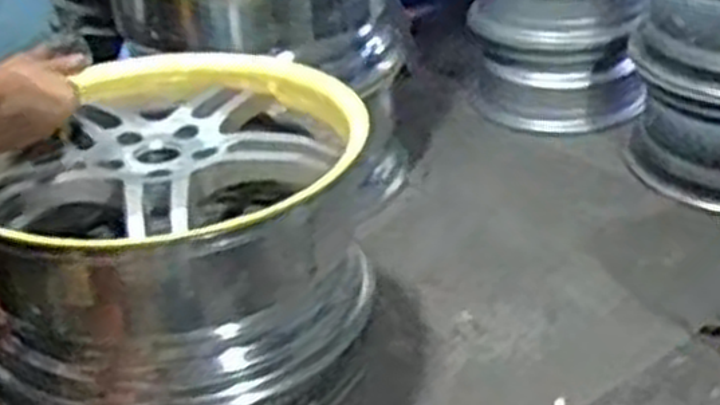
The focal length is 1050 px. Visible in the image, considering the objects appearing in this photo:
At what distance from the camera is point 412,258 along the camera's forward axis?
1.597 m

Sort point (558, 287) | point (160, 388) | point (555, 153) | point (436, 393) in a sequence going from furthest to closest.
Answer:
point (555, 153) → point (558, 287) → point (436, 393) → point (160, 388)

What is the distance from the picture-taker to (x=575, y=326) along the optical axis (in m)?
1.428

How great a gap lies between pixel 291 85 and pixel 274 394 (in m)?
0.447

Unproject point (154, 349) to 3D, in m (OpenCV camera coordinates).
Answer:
(-0.216, 0.154, 1.116)

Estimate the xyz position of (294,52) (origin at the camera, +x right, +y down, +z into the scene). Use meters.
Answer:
(-0.099, -0.226, 1.587)

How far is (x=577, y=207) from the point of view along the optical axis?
168.8 cm

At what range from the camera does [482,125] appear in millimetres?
1961

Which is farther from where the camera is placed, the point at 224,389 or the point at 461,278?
the point at 461,278

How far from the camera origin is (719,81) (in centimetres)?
166.4

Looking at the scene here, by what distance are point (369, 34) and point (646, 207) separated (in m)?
0.524

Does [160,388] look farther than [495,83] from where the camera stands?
No

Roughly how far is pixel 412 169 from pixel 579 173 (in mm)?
292

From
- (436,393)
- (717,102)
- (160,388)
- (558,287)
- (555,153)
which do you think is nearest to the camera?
(160,388)

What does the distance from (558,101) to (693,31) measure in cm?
31.9

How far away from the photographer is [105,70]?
1.494m

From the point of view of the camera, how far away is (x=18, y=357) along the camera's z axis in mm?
1205

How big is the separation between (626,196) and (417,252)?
36.2 centimetres

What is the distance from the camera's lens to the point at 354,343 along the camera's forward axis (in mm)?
1239

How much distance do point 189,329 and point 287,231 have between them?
14.5 centimetres

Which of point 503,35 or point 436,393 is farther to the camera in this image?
point 503,35

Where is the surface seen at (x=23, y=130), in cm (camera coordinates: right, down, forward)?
(-34.2, -7.3, 107.2)

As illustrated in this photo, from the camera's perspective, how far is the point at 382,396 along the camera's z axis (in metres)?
1.365
